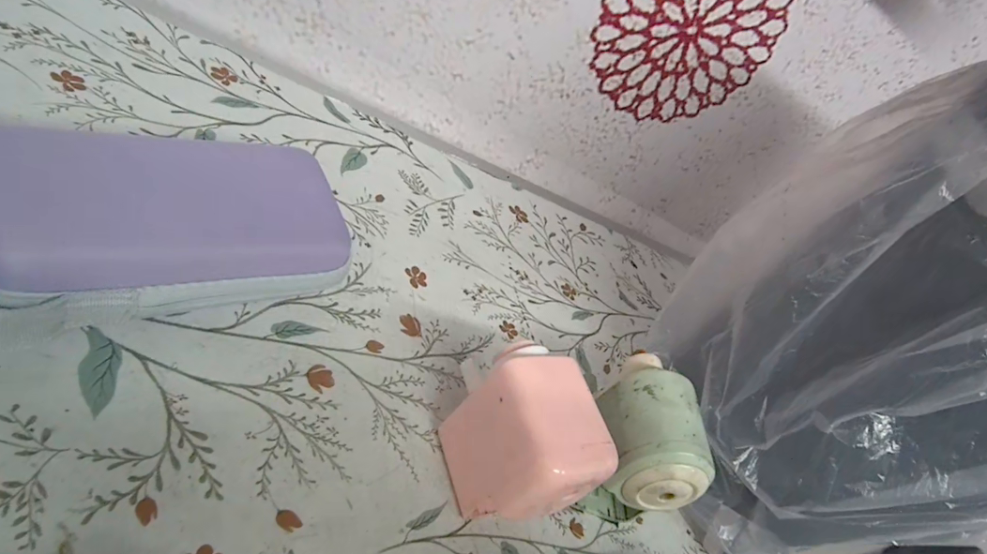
**Question:** Before I do anything, I need to know how wide the pink pencil sharpener @ (529, 445) is.
**Answer:** ~3.3 in

**Question:** Need depth of the pink pencil sharpener @ (529, 445) from the camera.
**Answer:** ~11.5 in

**Question:** What distance separates the pale green sharpener @ (648, 407) from the camera?
**Answer:** ~13.7 in

**Question:** Estimate the distance that separates the pale green sharpener @ (648, 407) and the pink pencil sharpener @ (529, 445).
**Answer:** ~3.4 in

